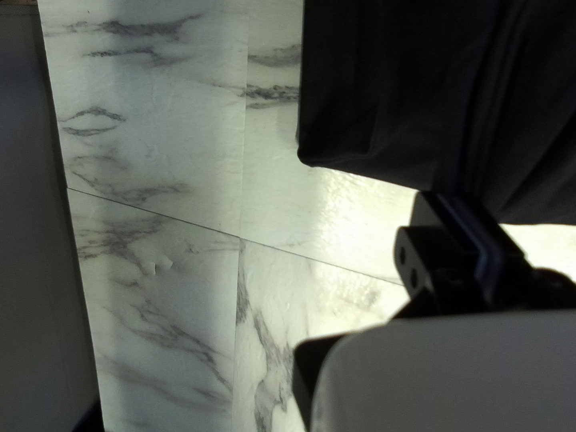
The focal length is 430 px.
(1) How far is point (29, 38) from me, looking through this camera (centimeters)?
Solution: 30.2
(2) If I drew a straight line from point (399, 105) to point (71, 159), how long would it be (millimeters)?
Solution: 247
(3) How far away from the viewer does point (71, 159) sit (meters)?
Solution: 0.326
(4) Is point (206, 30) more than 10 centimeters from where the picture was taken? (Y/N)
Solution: Y.
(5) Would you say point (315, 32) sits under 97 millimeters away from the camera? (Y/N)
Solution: N.
